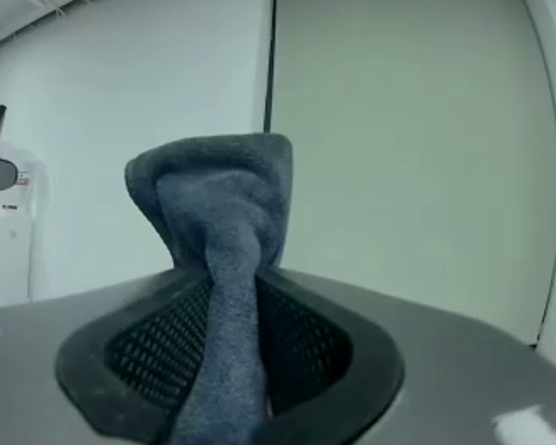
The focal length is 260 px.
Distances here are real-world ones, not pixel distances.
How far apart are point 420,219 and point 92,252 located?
1.674 m

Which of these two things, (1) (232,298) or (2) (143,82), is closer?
(1) (232,298)

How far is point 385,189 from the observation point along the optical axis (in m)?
1.121

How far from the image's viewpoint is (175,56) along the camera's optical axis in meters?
1.066

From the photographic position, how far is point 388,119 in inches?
42.30

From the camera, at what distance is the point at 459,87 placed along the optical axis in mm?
971

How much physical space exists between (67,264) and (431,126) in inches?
83.95

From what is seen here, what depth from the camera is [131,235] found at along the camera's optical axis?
1.194 metres

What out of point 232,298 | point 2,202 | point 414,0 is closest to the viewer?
point 232,298

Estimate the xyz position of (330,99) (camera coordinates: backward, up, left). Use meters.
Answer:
(-1.120, 0.572, -0.268)

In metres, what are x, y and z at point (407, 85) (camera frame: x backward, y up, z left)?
(-1.029, 0.594, -0.628)

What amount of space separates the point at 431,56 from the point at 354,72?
390mm

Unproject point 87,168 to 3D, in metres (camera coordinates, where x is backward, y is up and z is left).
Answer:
(-1.236, 0.256, 1.117)

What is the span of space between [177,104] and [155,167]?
119.4 centimetres

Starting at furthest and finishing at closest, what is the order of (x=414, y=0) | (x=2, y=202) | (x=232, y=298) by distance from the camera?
(x=2, y=202)
(x=414, y=0)
(x=232, y=298)

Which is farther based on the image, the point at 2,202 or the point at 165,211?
the point at 2,202

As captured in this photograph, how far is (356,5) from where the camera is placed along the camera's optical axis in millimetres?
1010

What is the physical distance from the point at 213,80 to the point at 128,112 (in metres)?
0.542

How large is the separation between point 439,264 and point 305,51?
1.197m

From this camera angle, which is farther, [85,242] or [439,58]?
[85,242]

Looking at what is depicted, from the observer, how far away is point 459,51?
0.938m

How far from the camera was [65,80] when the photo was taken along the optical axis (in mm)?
1256

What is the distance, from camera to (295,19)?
1.093 m
